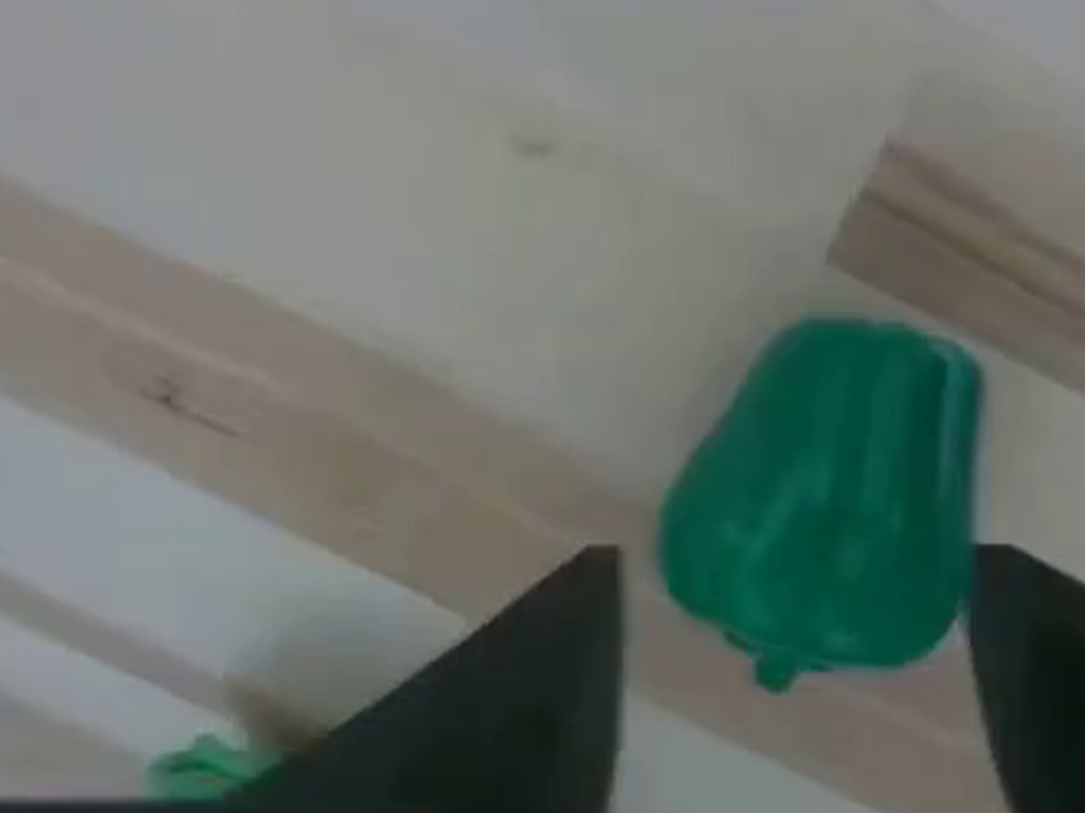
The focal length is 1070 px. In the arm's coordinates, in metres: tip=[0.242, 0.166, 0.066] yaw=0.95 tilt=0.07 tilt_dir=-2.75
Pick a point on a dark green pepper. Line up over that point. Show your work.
Dark green pepper: at (824, 499)
Where the gripper would land: (790, 452)
Gap right in the picture ≈ 0.005 m
Gap up in the picture ≈ -0.007 m
Picture right, in the arm's axes = (cos(yaw), sin(yaw)) = (cos(0.95), sin(0.95)) = (0.582, 0.813)
Picture up, in the arm's axes = (-sin(yaw), cos(yaw)) = (-0.813, 0.582)
Move = gap right × picture right + gap up × picture up = 0.005 × (0.582, 0.813) + (-0.007) × (-0.813, 0.582) = (0.009, 0.000) m
Target = tip + move = (0.242, 0.166) + (0.009, 0.000) = (0.251, 0.166) m
Distance to move = √(0.009² + 0.000²) = 0.009 m
Already lined up (within 0.02 m)? 0.009 < 0.02, so yes
